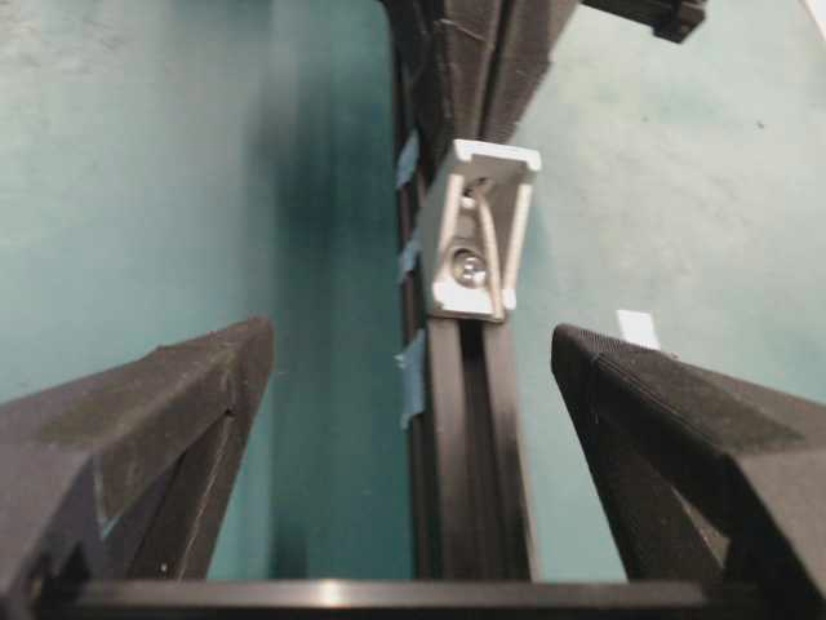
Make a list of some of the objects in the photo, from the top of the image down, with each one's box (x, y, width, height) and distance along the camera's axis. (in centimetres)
1. black metal rail: [395, 62, 135, 518]; 15.7 cm
2. white paper piece: [396, 130, 23, 60]; 21.1 cm
3. white paper piece: [399, 229, 22, 54]; 19.9 cm
4. white paper piece: [617, 310, 44, 40]; 24.3 cm
5. white paper piece: [395, 329, 31, 101]; 18.5 cm

